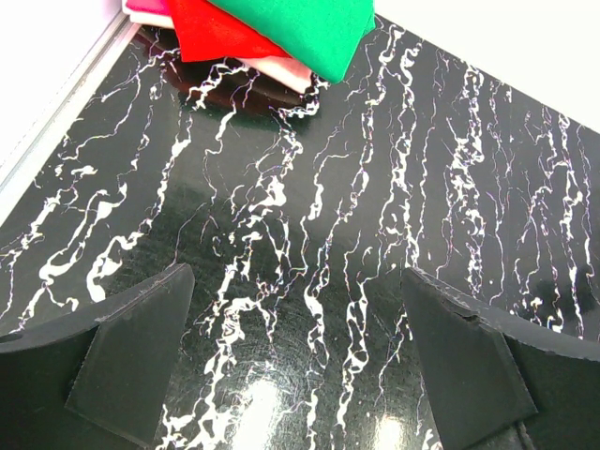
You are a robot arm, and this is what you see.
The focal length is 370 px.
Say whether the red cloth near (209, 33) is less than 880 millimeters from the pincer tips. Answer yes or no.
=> yes
